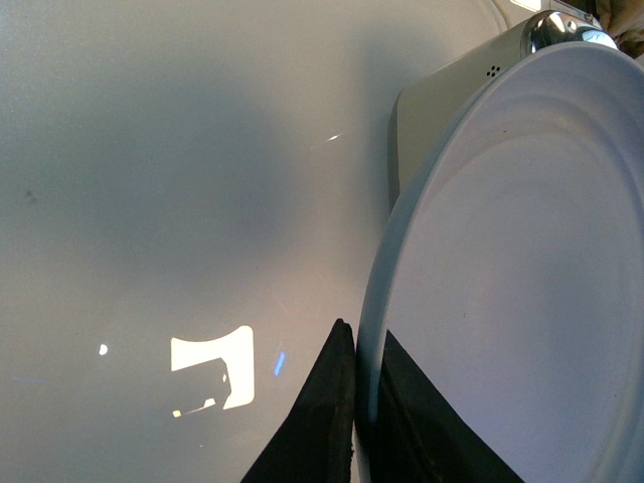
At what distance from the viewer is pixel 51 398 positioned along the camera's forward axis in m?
0.288

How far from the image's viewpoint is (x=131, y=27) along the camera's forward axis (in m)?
0.336

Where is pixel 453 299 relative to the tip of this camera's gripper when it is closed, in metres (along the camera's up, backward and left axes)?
(0.004, -0.028, -0.034)

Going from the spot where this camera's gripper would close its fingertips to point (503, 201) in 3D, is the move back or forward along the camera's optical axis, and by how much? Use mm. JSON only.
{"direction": "forward", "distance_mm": 42}

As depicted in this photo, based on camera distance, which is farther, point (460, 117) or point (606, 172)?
point (606, 172)

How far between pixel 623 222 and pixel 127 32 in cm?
37.7

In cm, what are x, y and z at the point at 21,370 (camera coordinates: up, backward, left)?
(-8.7, -28.0, 21.1)

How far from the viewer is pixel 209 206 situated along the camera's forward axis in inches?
14.06

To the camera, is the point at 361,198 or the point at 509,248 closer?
the point at 509,248

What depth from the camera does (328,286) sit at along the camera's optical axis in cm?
41.0

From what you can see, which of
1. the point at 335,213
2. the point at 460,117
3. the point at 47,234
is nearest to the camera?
the point at 460,117

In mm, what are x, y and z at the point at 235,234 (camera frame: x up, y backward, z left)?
(11, -367, 78)

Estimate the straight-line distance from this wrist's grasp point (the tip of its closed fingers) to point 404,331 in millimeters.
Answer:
21

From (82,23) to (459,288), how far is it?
14.05 inches

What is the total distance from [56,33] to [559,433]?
1.358 ft

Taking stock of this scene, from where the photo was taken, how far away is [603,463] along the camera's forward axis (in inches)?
6.86

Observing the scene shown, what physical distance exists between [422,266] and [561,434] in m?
0.107

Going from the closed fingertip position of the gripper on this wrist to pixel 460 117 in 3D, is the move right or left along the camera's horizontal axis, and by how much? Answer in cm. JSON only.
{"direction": "right", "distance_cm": 2.5}

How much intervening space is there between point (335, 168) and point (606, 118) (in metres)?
0.287

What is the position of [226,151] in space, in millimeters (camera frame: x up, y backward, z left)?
(88, -370, 87)

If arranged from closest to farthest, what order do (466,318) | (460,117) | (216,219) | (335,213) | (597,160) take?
(460,117) < (466,318) < (597,160) < (216,219) < (335,213)

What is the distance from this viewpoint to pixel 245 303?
36.6 cm

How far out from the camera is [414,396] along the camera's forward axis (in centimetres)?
7.3

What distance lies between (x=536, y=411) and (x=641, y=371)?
7.5 centimetres

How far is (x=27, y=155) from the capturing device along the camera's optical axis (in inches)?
11.45

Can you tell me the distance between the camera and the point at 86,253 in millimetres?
304

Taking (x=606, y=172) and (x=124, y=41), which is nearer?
(x=606, y=172)
